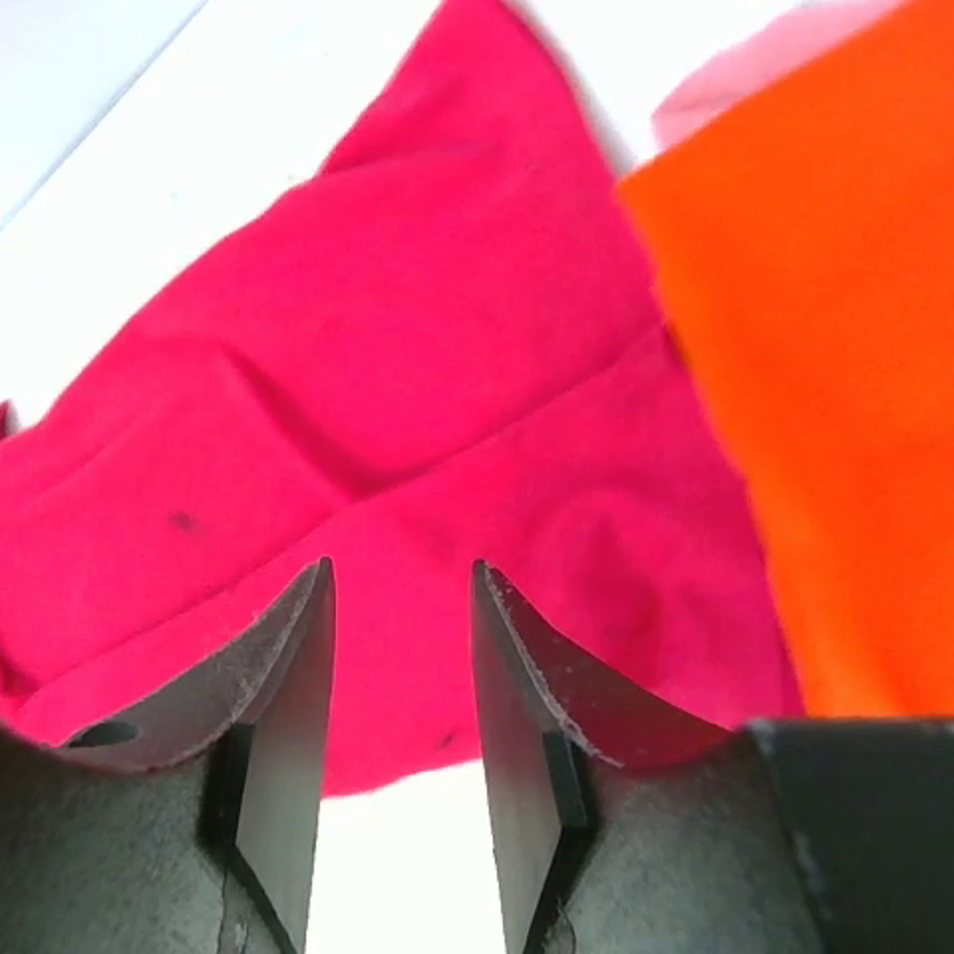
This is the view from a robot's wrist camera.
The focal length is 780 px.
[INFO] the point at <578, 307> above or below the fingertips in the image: above
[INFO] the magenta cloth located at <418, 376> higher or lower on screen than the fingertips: higher
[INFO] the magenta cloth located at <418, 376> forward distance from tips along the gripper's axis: 15.3cm
